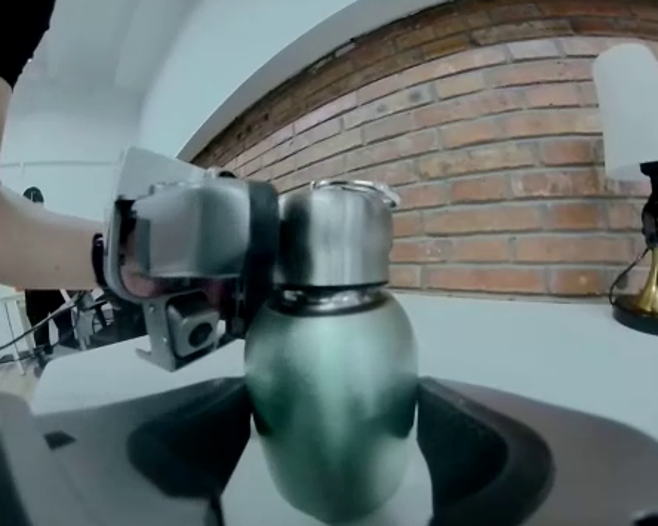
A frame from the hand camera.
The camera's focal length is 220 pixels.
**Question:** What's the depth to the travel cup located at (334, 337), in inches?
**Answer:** 2.5 inches

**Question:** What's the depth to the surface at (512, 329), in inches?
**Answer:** 10.1 inches

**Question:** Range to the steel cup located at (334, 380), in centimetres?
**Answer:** 6.3 centimetres

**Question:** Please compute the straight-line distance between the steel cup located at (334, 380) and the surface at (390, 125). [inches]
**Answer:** 22.7 inches

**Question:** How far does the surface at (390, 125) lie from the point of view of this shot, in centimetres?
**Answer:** 48.3 centimetres

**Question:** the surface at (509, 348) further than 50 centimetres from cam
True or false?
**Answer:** false

